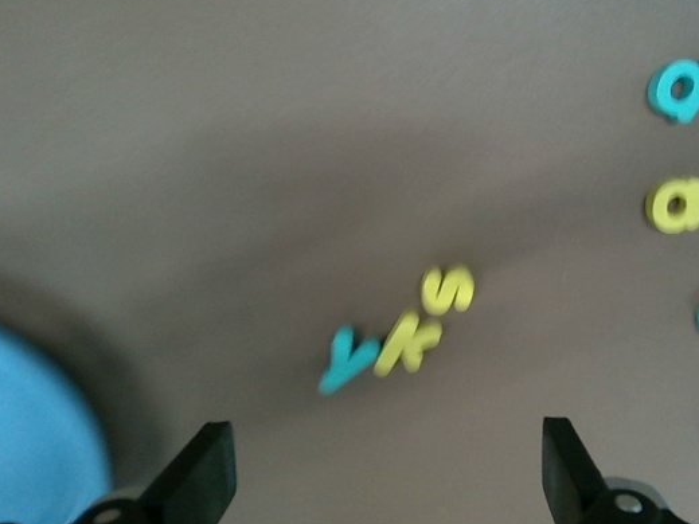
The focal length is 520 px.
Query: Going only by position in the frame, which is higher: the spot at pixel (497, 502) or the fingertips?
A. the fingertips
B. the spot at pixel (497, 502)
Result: A
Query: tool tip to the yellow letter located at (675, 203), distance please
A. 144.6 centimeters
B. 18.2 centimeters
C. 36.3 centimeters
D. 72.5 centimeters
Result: B
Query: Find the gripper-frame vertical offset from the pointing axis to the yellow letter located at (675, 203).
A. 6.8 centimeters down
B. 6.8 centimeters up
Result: B
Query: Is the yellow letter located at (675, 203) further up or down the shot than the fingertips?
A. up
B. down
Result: A
